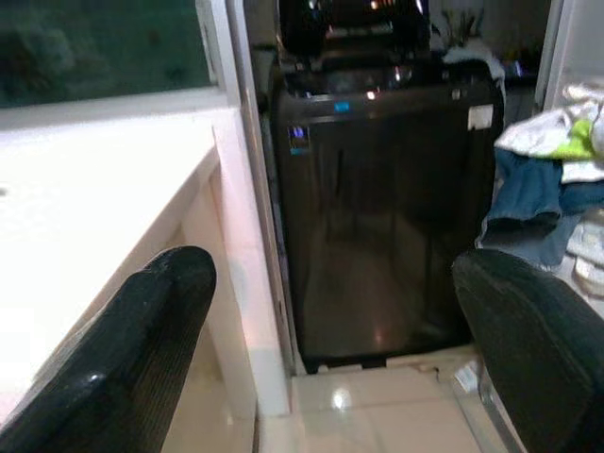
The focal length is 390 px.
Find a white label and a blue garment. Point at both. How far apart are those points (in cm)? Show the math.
White label: at (481, 113), depth ≈ 84.4 cm
Blue garment: at (531, 228), depth ≈ 56.9 cm
Difference in the image plane ≈ 25.9 cm
Depth difference = 84.4 - 56.9 = 27.5 cm
Distance = √(difference in the image plane² + depth difference²) = √(25.9² + 27.5²) = 37.8 cm
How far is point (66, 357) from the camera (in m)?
0.061
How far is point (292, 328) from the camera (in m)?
1.063
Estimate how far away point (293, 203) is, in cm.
91.2
